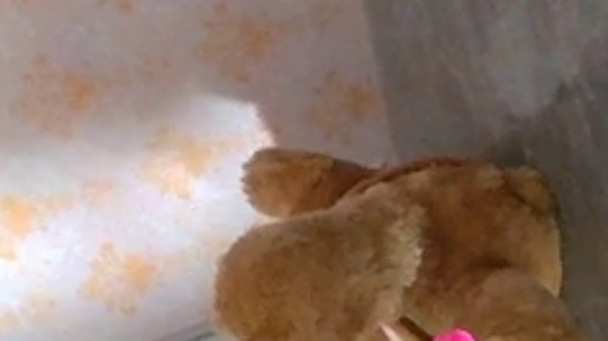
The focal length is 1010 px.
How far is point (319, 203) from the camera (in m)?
0.552
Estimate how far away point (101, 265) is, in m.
0.714
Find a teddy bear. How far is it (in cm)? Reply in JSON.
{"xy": [406, 255], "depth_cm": 45.2}
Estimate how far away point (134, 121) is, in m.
0.695
